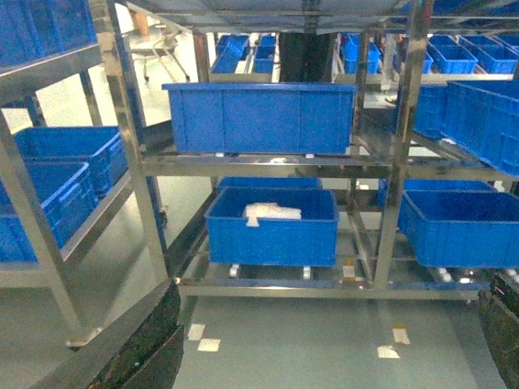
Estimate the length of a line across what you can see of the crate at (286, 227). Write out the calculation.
Physical size ≈ 40.2 cm
Edges: (207, 226), (336, 228)
Apparent size = √((336 - 207)² + (228 - 226)²) = 129 px
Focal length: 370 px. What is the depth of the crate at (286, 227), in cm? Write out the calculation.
Depth = focal length × physical size / apparent size = 370 × 40.2 / 129 = 115.3 cm
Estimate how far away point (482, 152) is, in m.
0.927
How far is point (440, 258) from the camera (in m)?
1.210
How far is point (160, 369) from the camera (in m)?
0.089
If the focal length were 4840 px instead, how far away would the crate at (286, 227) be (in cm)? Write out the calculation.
Depth = focal length × physical size / apparent size = 4840 × 40.2 / 129 = 1508.3 cm
